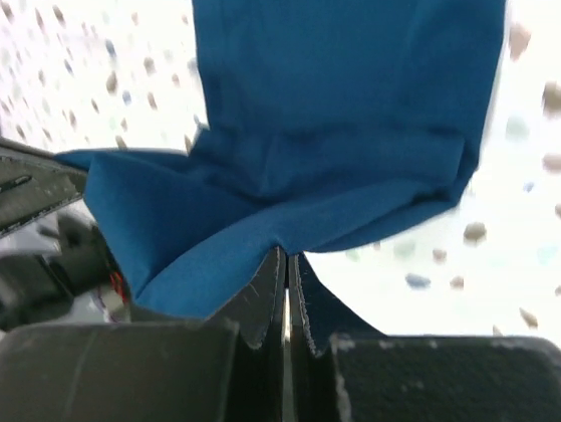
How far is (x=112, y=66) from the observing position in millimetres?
424

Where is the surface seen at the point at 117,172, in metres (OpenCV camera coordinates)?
(-0.094, -0.022, 0.230)

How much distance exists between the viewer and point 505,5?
21.8cm

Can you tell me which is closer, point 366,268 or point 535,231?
point 535,231

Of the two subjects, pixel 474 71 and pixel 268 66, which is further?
pixel 268 66

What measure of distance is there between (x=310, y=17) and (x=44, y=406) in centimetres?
29.9

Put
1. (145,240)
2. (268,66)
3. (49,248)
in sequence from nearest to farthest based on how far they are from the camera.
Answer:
(145,240)
(268,66)
(49,248)

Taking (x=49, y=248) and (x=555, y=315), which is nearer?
(x=555, y=315)

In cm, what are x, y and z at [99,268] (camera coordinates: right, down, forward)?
(-23.4, 7.5, 51.5)

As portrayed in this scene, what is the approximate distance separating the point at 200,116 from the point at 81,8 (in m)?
0.19

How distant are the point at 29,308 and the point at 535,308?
47.6cm

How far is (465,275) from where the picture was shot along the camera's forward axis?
28.4cm

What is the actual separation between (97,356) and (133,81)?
429 mm

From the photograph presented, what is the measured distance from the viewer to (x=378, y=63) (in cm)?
26.6

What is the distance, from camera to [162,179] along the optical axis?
0.24m

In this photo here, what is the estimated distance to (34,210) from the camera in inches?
9.26

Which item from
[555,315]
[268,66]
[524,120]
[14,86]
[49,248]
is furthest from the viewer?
[49,248]

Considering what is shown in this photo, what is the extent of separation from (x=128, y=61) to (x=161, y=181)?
9.11 inches

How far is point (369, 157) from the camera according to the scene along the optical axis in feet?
0.91

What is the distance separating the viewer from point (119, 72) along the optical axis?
1.376 feet

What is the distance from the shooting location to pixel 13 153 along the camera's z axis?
0.734 feet

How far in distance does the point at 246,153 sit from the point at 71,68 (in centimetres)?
27.7

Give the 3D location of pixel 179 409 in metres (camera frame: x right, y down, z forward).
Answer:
(-0.008, 0.015, 0.030)
